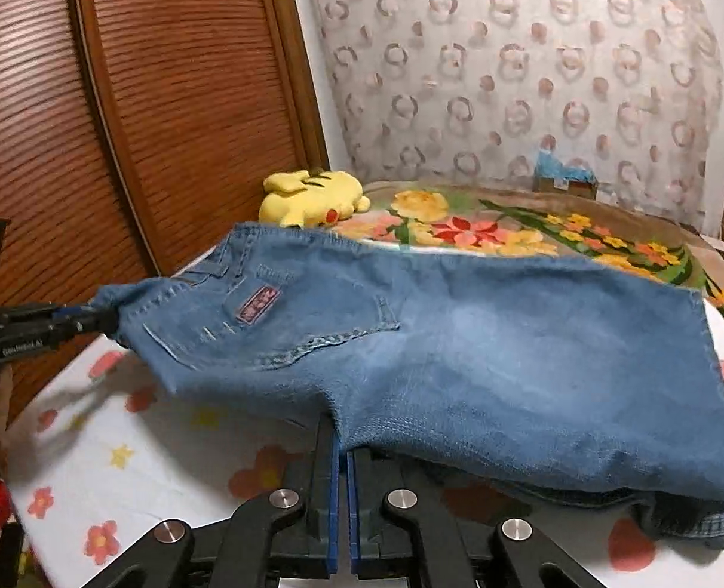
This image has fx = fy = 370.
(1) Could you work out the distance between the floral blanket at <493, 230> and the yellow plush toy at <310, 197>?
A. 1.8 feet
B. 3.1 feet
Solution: A
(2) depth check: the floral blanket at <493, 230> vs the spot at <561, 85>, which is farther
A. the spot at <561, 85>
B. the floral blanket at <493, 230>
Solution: A
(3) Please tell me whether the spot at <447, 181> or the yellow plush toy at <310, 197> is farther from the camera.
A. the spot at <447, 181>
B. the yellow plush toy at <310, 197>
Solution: A
